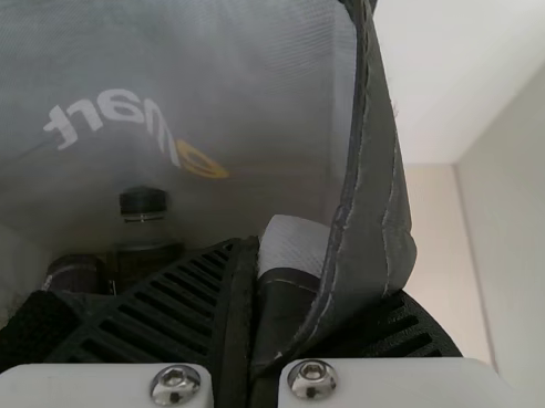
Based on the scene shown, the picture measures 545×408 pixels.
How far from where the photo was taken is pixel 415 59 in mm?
389

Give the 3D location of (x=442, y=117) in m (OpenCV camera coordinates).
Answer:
(0.185, -0.094, 0.464)

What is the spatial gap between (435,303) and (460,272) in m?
0.050

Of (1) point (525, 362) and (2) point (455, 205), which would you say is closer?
(1) point (525, 362)

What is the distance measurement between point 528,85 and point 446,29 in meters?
0.119

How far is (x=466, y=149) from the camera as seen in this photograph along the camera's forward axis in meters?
0.518

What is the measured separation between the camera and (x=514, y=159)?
0.429m

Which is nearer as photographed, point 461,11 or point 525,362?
point 461,11

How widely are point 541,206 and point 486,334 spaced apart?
6.42 inches

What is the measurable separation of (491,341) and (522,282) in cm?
8.8

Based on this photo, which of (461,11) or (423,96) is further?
(423,96)

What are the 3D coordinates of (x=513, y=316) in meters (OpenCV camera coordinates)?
(0.247, 0.116, 0.424)

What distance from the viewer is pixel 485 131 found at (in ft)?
1.581

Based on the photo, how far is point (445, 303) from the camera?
0.477m

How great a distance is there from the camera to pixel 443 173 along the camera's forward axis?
547mm

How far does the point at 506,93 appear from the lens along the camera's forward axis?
427 millimetres

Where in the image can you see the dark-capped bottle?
(145, 225)

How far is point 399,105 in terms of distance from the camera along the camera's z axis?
0.446m
